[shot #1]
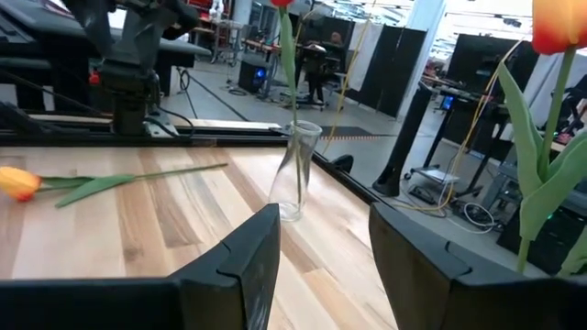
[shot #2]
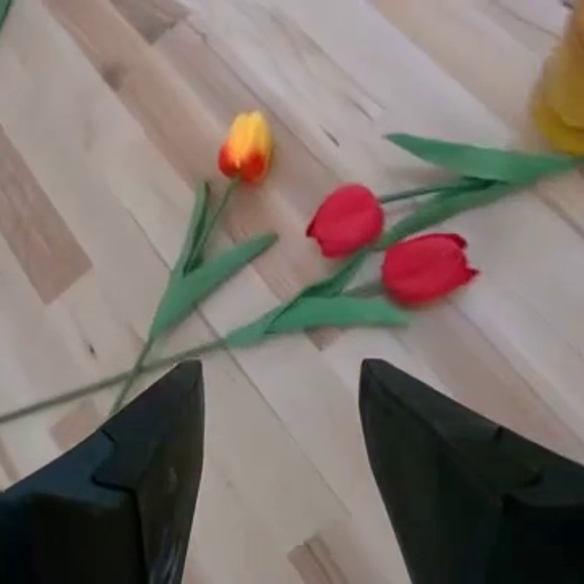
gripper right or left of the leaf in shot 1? right
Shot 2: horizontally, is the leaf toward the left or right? right
